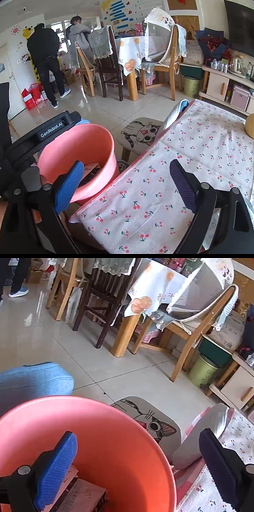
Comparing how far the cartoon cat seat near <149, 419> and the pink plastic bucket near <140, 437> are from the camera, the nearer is the pink plastic bucket.
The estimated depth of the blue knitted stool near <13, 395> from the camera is 251 millimetres.
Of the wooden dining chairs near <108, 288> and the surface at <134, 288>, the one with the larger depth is the wooden dining chairs near <108, 288>.
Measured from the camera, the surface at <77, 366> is 1149 millimetres away.
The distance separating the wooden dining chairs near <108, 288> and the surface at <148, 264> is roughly 365 millimetres.
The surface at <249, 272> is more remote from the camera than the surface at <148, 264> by 187 millimetres.
